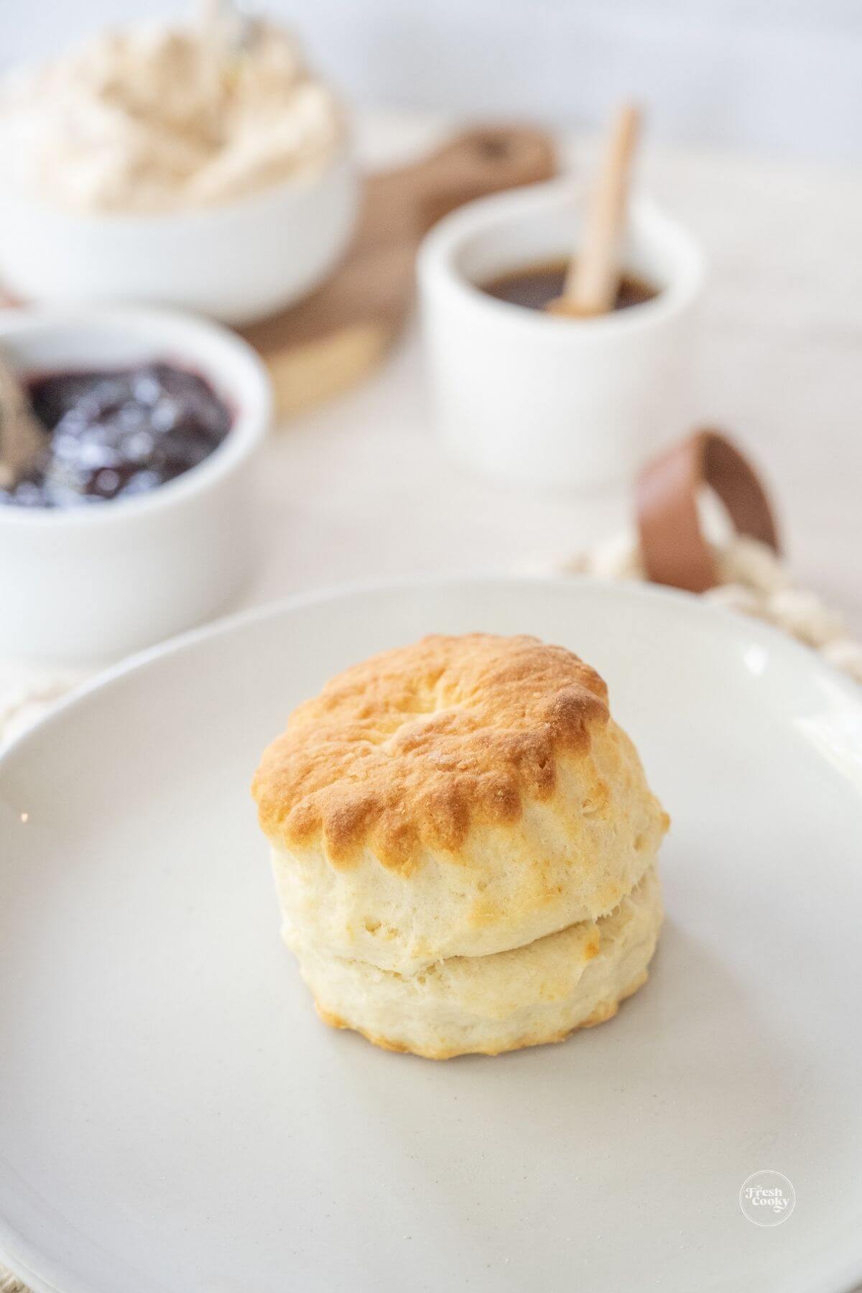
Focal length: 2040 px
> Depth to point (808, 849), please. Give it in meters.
0.352
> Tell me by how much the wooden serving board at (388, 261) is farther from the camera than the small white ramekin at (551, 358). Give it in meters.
0.090
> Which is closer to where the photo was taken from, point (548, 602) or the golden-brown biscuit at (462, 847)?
golden-brown biscuit at (462, 847)
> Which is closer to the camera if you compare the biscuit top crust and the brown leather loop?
biscuit top crust
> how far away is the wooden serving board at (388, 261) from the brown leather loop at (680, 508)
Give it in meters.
0.169
